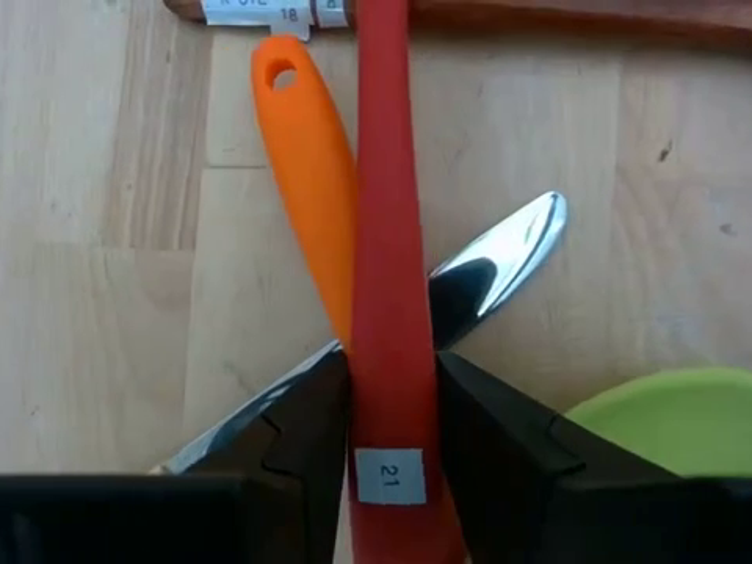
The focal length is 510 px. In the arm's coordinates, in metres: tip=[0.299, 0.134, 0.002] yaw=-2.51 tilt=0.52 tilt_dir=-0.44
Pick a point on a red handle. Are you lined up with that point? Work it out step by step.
Red handle: pixel (390, 267)
Spot straight below the gripper: (386, 371)
Offset right in the image ~ 0.003 m
Offset up in the image ~ 0.020 m
Image right, in the arm's axes = (cos(yaw), sin(yaw)) = (cos(-2.51), sin(-2.51)) = (-0.807, -0.590)
Image up, in the arm's axes = (-sin(yaw), cos(yaw)) = (0.590, -0.807)
Move = offset right * image right + offset up * image up = 0.003 * (-0.807, -0.590) + 0.020 * (0.590, -0.807) = (0.009, -0.018) m
Target = tip + move = (0.299, 0.134) + (0.009, -0.018) = (0.308, 0.116) m
Distance to move = sqrt(0.009**2 + (-0.018)**2) = 0.02012 m
Lined up (within 0.02 m)? 0.02012 >= 0.02, so no
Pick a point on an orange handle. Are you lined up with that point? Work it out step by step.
Orange handle: pixel (306, 174)
Spot straight below the gripper: (386, 371)
Offset right in the image ~ -0.015 m
Offset up in the image ~ 0.041 m
Image right, in the arm's axes = (cos(yaw), sin(yaw)) = (cos(-2.51), sin(-2.51)) = (-0.807, -0.590)
Image up, in the arm's axes = (-sin(yaw), cos(yaw)) = (0.590, -0.807)
Move = offset right * image right + offset up * image up = -0.015 * (-0.807, -0.590) + 0.041 * (0.590, -0.807) = (0.036, -0.024) m
Target = tip + move = (0.299, 0.134) + (0.036, -0.024) = (0.335, 0.110) m
Distance to move = sqrt(0.036**2 + (-0.024)**2) = 0.043 m
Lined up (within 0.02 m)? 0.043 >= 0.02, so no
